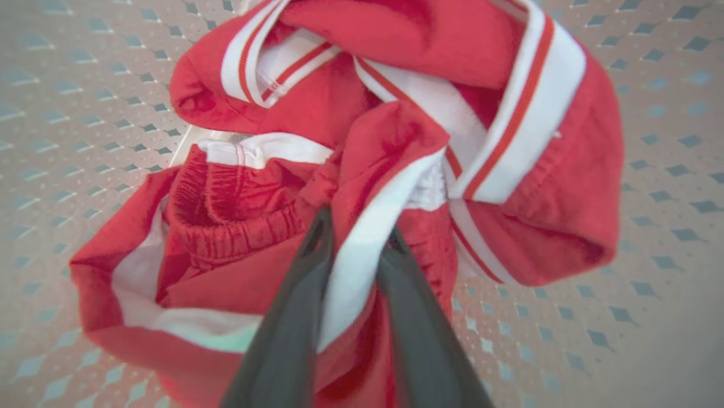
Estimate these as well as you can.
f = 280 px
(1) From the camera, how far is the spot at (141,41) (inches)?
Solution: 4 inches from the camera.
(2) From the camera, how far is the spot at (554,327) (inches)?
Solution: 5 inches from the camera.
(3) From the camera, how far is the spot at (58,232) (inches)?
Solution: 5 inches from the camera.
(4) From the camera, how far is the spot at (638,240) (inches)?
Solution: 4 inches from the camera.
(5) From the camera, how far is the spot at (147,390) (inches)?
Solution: 5 inches from the camera.
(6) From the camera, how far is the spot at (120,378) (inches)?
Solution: 5 inches from the camera.
